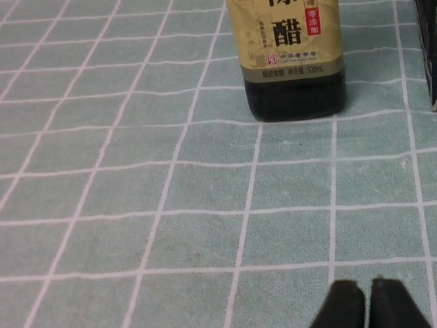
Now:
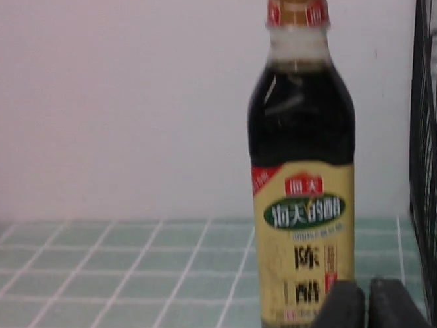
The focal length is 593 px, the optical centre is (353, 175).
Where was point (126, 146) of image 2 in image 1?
out of view
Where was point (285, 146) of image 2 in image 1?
out of view
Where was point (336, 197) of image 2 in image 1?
out of view
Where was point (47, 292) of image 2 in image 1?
[13, 65]
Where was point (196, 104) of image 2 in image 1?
out of view
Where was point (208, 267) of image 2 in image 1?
[182, 27]
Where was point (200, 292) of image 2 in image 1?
[176, 52]
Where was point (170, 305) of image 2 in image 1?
[146, 67]
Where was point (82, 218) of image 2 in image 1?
out of view
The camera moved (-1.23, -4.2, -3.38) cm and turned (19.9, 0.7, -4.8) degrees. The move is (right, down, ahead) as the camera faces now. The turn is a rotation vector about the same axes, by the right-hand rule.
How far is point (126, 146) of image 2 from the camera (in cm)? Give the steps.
Match in image 1: out of view, so can't triangulate
Estimated depth ≈ 59.1 cm
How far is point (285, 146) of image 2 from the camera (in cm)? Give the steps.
Match in image 1: out of view, so can't triangulate
Estimated depth ≈ 30.8 cm
